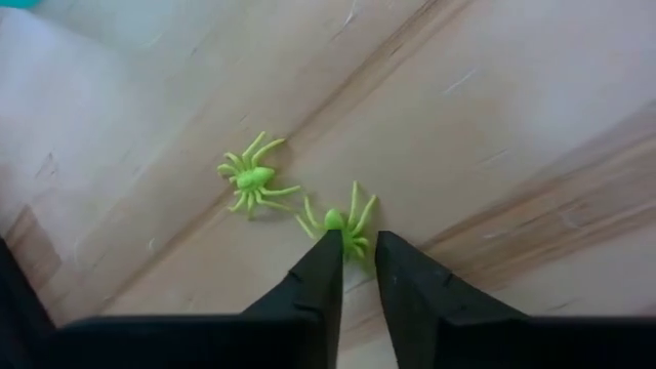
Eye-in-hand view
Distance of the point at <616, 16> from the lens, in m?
0.077 m.
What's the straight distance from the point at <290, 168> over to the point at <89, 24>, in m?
0.110 m.
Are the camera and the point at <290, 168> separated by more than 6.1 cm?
Yes.
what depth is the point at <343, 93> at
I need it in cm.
10.4 cm.
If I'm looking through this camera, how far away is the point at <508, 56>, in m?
0.086 m.
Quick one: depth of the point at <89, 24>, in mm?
138 mm.
